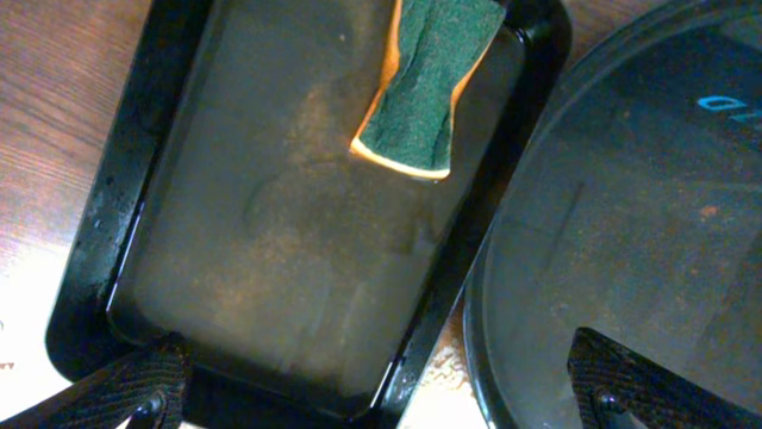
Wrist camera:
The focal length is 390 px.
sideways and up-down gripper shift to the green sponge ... right: 3.1 cm / up: 7.0 cm
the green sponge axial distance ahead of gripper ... 14.2 cm
